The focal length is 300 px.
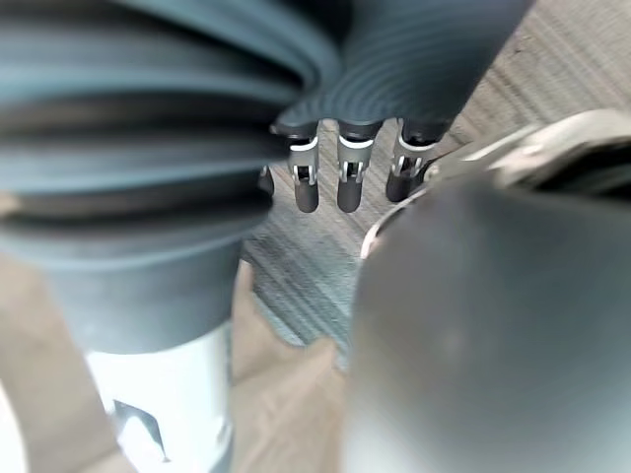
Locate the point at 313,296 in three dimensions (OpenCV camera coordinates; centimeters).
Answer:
(1.2, 10.9, 67.4)

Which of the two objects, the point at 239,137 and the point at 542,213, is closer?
the point at 239,137

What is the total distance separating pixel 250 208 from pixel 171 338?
4.0cm

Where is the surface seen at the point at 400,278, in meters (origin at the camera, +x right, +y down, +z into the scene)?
(0.033, 0.011, 0.106)

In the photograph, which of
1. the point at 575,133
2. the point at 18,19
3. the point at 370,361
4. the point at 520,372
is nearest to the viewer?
the point at 18,19

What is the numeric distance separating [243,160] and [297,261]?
601mm

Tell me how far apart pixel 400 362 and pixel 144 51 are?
0.303 ft

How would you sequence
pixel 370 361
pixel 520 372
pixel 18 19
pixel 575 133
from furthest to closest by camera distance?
pixel 575 133 > pixel 370 361 > pixel 520 372 > pixel 18 19

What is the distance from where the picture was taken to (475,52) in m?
0.08

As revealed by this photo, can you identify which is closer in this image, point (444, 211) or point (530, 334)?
point (530, 334)

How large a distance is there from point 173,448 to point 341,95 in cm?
11.7

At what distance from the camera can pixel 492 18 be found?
2.93 inches

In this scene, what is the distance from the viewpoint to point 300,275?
669 millimetres

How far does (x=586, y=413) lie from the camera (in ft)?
0.21

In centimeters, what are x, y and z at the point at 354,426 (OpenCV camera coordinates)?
(1.5, 5.8, 9.6)

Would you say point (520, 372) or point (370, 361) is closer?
point (520, 372)

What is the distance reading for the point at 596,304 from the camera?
2.84 inches

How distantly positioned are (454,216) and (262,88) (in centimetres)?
8.1

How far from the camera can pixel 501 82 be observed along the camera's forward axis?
0.50m

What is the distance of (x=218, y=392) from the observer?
10.8 cm

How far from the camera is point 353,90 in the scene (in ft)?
0.25

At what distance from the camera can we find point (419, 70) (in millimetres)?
78

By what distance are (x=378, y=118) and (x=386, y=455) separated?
10.0cm
